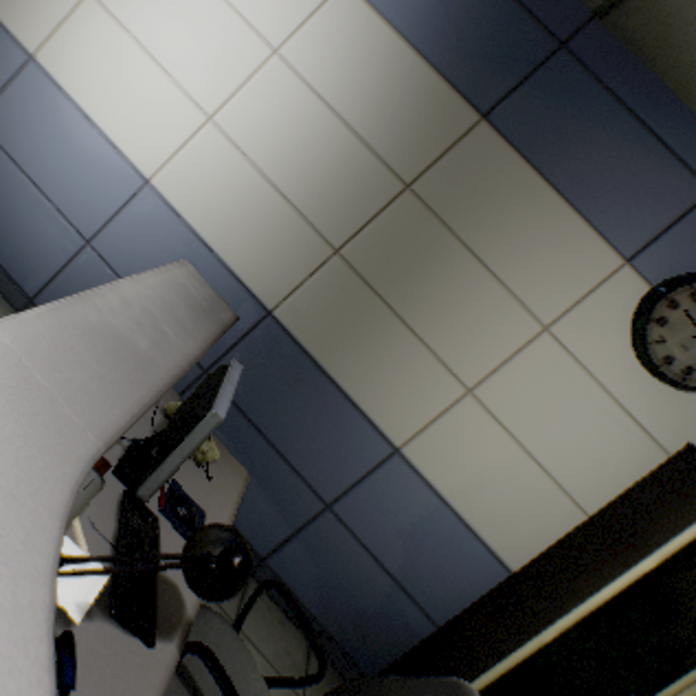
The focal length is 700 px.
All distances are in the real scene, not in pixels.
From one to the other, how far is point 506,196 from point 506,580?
6.60ft

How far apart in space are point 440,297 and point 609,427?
41.4 inches

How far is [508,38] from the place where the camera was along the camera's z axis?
3.57 meters

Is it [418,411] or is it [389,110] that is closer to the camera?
[389,110]

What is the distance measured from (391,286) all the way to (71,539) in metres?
2.42

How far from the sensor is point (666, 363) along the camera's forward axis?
3835 mm

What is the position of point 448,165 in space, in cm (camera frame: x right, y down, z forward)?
(50, -95, 370)

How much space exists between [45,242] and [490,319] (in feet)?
8.20

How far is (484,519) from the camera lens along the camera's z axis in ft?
13.4

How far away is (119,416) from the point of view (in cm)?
145

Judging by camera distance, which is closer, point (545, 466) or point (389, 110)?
point (389, 110)

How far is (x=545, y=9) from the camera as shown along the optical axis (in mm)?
3547

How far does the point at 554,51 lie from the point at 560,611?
2643 mm

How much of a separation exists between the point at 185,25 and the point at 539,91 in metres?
1.86

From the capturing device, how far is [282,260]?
3808 mm

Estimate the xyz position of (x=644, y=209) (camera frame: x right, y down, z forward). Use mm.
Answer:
(1410, -708, 3747)

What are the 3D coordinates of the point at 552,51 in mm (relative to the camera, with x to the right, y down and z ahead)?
(985, -1484, 3588)

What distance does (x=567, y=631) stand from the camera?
3602mm

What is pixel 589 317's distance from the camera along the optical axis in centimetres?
386

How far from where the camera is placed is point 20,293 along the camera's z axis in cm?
384
